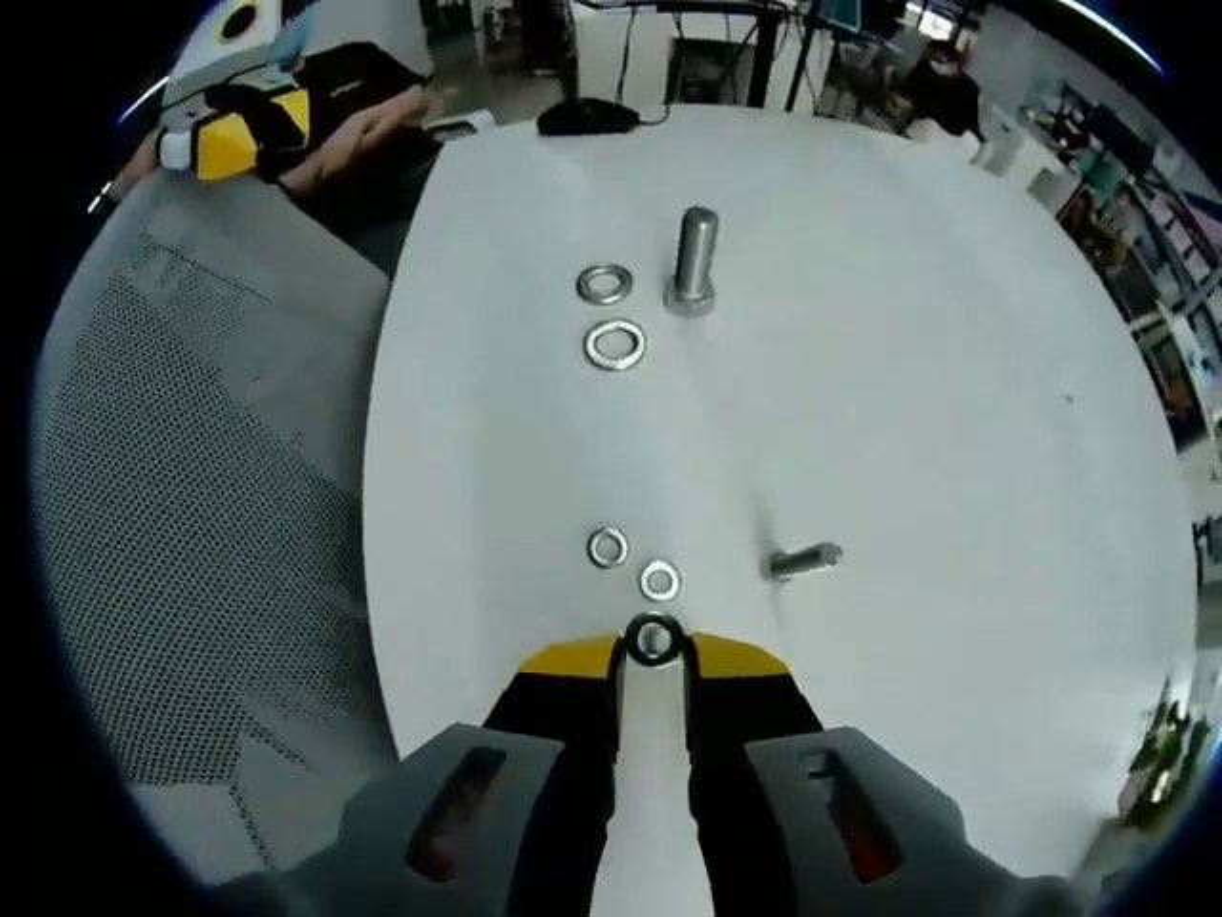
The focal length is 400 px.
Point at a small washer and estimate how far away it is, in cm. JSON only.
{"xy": [613, 363], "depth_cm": 22.4}
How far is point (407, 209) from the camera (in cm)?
63.2
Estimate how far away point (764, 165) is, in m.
0.315
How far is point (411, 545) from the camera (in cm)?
18.8
